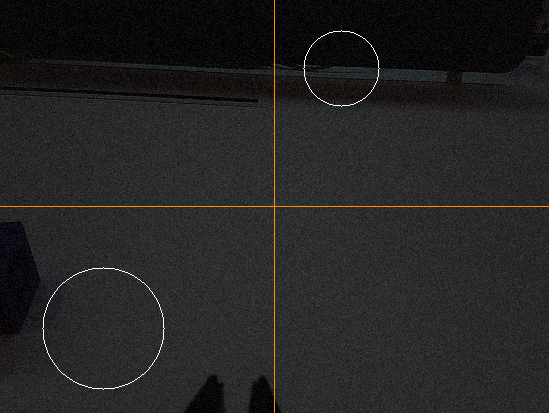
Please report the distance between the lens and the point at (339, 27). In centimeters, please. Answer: 68.5 centimetres.
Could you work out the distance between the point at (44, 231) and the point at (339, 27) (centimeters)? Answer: Around 51.4 centimetres, point to point.
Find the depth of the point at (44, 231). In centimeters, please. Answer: 36.3 centimetres.
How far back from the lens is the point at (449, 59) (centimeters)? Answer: Roughly 70.3 centimetres from the viewpoint.
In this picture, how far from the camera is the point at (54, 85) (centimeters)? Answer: The camera is 65.7 centimetres from the point at (54, 85).
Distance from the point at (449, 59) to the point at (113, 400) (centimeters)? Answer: Looks like 67.0 centimetres.
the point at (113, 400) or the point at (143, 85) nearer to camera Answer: The point at (113, 400) is nearer.
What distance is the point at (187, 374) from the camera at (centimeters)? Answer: 25.3 centimetres.
